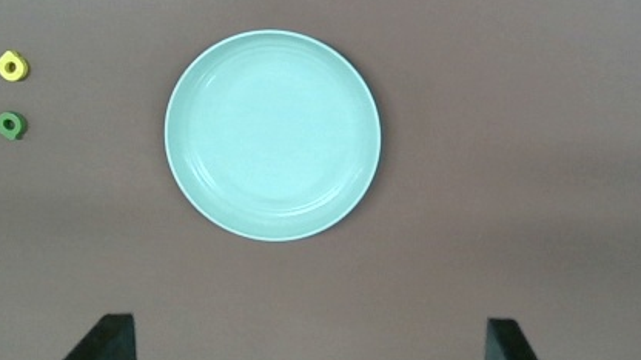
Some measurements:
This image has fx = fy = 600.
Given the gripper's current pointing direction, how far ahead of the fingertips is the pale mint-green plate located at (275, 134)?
Looks like 40 cm.

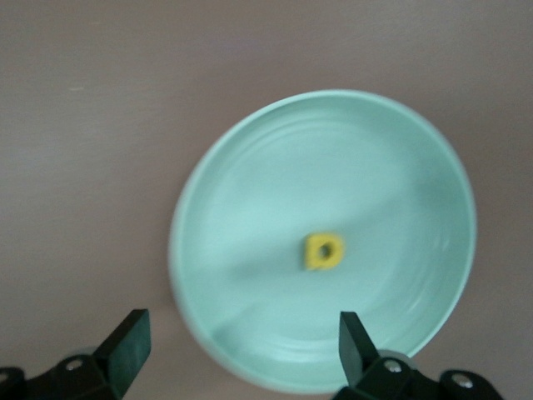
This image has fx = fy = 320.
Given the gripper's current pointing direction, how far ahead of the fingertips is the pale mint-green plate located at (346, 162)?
Looks like 6 cm.

